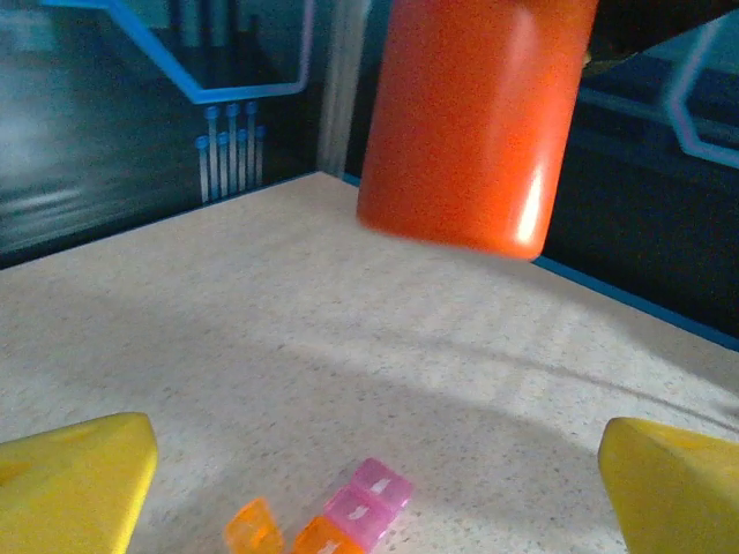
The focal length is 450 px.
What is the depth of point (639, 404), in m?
0.452
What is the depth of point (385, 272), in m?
0.586
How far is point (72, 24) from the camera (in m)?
0.450
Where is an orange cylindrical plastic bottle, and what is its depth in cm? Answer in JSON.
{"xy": [480, 74], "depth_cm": 9.8}
